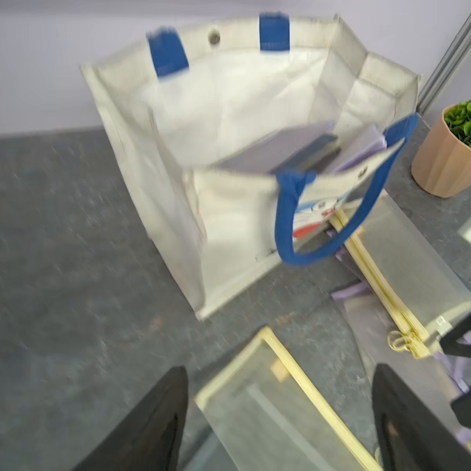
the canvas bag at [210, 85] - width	34 cm
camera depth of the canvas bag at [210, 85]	32 cm
